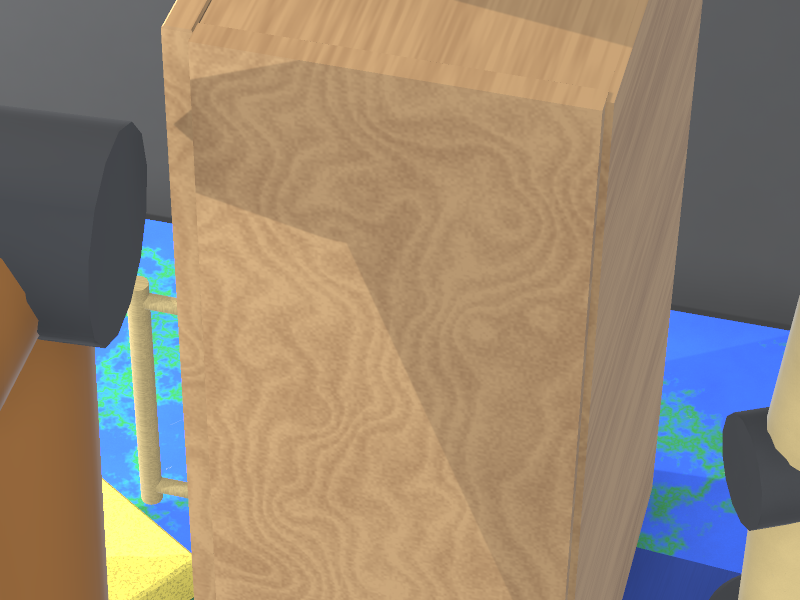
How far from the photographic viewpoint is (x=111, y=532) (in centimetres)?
155.4

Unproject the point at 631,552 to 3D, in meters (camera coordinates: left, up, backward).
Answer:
(-0.133, -0.145, -1.573)

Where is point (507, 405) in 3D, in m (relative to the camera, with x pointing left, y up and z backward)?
(-0.048, -0.047, -1.224)

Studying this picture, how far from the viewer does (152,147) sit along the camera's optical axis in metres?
1.80

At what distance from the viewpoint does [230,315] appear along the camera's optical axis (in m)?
1.23

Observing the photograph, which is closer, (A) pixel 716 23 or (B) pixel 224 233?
(B) pixel 224 233

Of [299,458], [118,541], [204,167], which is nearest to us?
[204,167]

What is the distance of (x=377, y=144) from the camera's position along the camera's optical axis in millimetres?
1144

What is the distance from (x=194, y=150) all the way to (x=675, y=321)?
637 millimetres

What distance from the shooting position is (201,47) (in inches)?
44.66

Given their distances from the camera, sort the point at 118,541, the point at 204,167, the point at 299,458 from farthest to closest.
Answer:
the point at 118,541, the point at 299,458, the point at 204,167

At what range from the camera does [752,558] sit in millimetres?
1462

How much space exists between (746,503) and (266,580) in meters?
0.26

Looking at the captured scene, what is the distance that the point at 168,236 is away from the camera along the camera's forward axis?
1.80m

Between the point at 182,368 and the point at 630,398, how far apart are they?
254 millimetres

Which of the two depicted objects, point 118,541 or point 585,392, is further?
point 118,541

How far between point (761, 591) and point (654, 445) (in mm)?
153

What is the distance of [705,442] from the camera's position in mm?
1666

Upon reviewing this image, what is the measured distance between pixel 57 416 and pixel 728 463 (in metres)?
0.42

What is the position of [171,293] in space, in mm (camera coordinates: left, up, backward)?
(147, 4, -1762)

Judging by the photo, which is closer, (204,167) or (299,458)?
(204,167)

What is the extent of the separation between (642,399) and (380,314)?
0.979 ft

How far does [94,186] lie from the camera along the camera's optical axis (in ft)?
3.59
